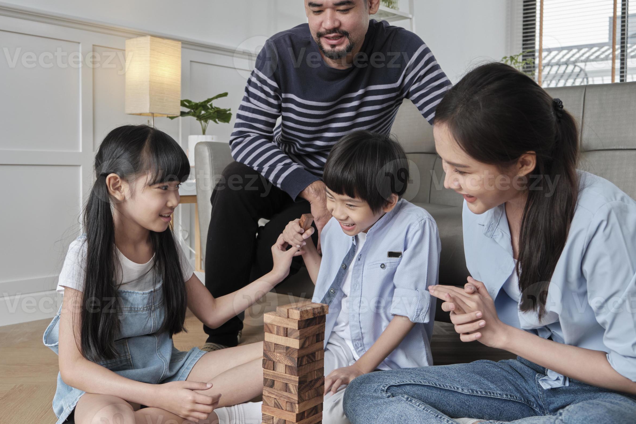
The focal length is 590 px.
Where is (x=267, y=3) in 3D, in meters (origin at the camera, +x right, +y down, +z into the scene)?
(-0.27, -1.09, 3.03)

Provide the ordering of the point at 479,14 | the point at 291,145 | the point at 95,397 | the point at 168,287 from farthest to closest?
1. the point at 479,14
2. the point at 291,145
3. the point at 168,287
4. the point at 95,397

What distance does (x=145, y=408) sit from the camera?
106cm

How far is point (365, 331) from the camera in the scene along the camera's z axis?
1285 mm

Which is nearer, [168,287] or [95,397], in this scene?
[95,397]

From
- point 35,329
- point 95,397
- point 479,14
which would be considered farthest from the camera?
point 479,14

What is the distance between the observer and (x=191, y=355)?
4.16 feet

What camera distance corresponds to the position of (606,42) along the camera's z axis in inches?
185

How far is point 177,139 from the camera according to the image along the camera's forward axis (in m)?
2.68

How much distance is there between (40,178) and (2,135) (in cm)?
22

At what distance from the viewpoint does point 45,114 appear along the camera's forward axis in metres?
2.19

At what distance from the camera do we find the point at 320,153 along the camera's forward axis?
1.62 m

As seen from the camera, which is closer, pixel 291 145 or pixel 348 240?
pixel 348 240

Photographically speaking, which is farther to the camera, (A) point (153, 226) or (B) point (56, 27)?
(B) point (56, 27)

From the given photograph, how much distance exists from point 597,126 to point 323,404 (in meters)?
1.27

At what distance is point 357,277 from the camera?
132 centimetres

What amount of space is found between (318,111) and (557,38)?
13.2 ft

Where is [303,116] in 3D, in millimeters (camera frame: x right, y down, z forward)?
(-40, -257, 1579)

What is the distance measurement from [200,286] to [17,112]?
1.26 m

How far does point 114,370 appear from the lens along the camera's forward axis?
1147 millimetres

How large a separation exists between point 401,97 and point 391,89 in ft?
0.25

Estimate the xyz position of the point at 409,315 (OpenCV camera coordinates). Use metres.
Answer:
(0.19, 0.21, 1.22)

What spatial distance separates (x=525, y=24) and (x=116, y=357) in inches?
191
